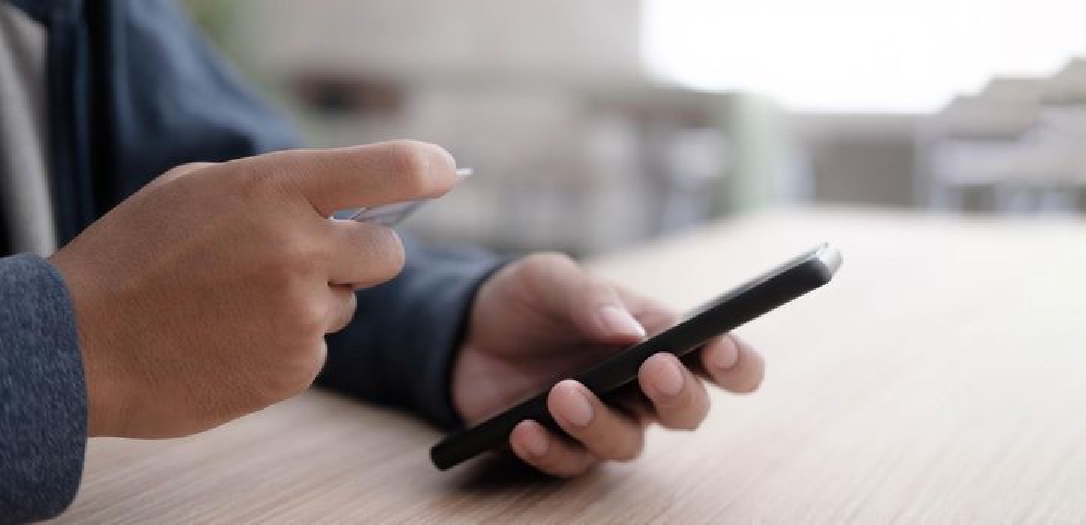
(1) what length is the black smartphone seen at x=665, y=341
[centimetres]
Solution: roughly 14.3 cm
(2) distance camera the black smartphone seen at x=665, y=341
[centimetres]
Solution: roughly 50.1 cm
